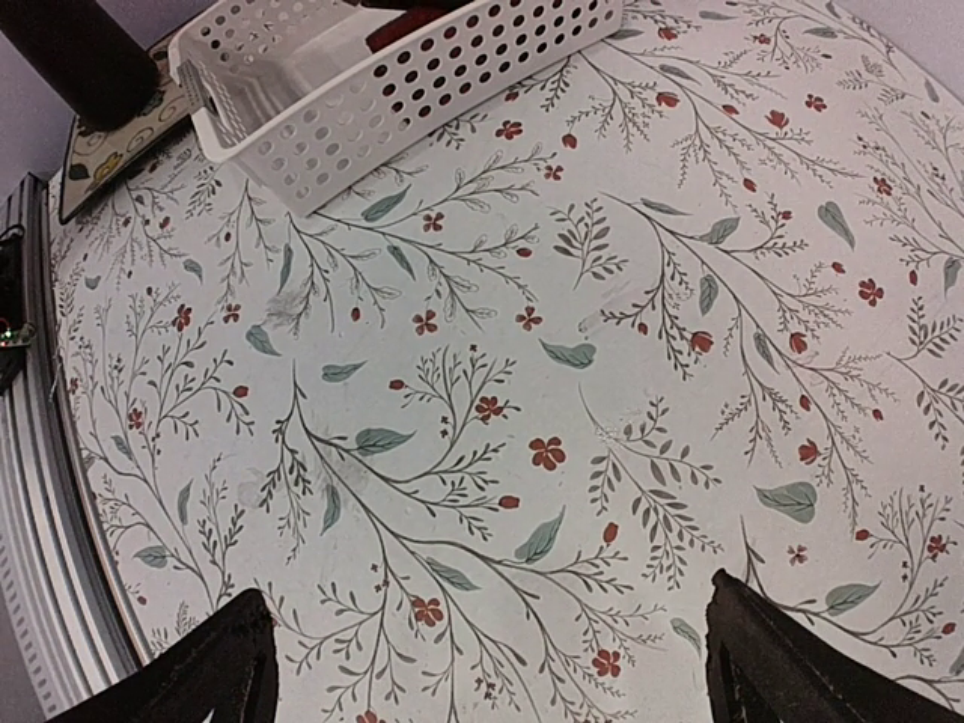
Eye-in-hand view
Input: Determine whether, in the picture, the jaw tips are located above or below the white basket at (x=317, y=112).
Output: Below.
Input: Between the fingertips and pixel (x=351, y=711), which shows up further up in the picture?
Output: The fingertips.
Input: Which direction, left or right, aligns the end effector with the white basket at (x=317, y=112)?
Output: Left.
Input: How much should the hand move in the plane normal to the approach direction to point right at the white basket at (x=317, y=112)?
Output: 0.088 metres to the left, 0.102 metres up.
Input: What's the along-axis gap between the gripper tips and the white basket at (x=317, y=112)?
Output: 0.209 metres.
